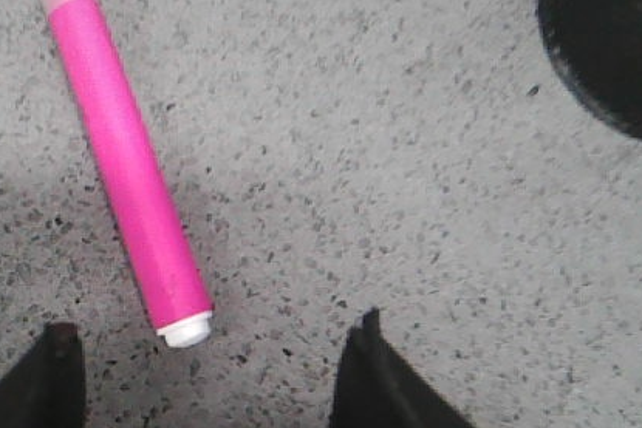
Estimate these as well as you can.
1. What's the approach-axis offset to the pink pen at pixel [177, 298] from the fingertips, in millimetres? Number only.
72
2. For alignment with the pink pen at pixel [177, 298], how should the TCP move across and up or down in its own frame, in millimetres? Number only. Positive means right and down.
(-9, 28)
